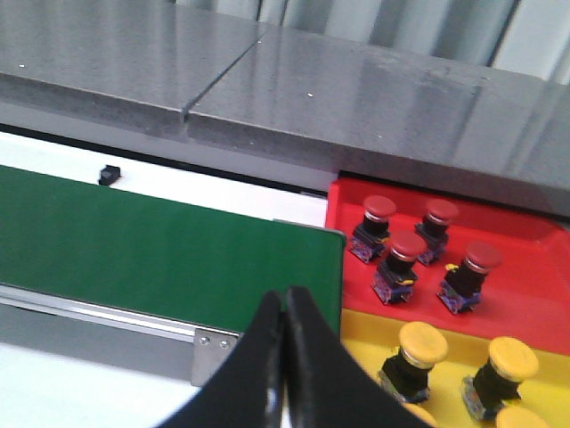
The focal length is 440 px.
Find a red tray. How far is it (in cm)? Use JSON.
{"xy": [525, 294], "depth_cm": 51.7}
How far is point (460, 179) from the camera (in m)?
0.574
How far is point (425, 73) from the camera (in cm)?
93.0
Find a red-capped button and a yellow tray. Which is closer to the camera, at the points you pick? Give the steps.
Red-capped button: pixel (378, 205), depth ≈ 49.3 cm
Yellow tray: pixel (369, 336), depth ≈ 42.3 cm
Depths: 42.3 < 49.3
Answer: yellow tray
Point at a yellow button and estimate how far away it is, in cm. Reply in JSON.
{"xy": [513, 360], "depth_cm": 34.0}
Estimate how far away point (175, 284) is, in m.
0.361
